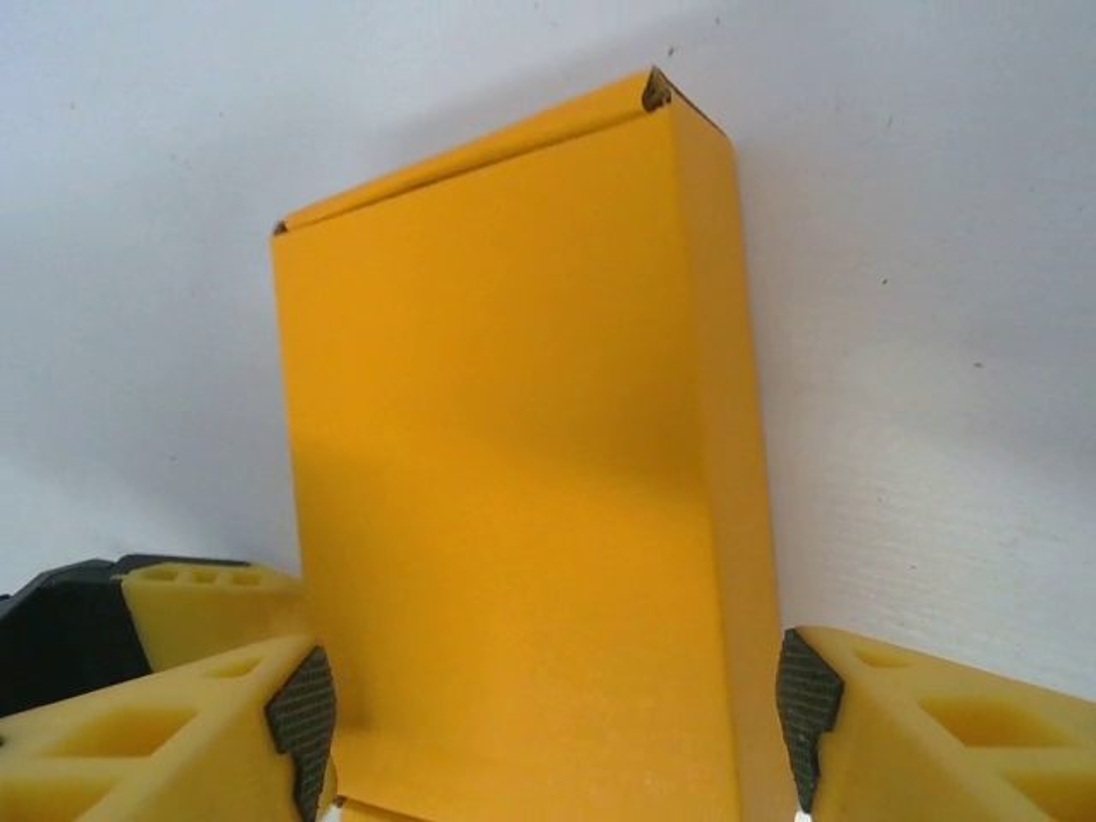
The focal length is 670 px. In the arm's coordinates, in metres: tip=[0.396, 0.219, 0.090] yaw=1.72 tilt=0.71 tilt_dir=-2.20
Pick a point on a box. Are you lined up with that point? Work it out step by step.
Box: pixel (512, 516)
Going straight down, the gripper lands at: (652, 608)
Gap right in the image ≈ -0.030 m
Gap up in the image ≈ 0.016 m
Image right, in the arm's axes = (cos(yaw), sin(yaw)) = (cos(1.72), sin(1.72)) = (-0.149, 0.989)
Image up, in the arm's axes = (-sin(yaw), cos(yaw)) = (-0.989, -0.149)
Move = gap right · image right + gap up · image up = -0.030 · (-0.149, 0.989) + 0.016 · (-0.989, -0.149) = (-0.011, -0.032) m
New position = tip + move = (0.396, 0.219) + (-0.011, -0.032) = (0.385, 0.187) m
Distance to move = √((-0.011)² + (-0.032)²) = 0.034 m
Lined up (within 0.02 m)? 0.034 ≥ 0.02, so no
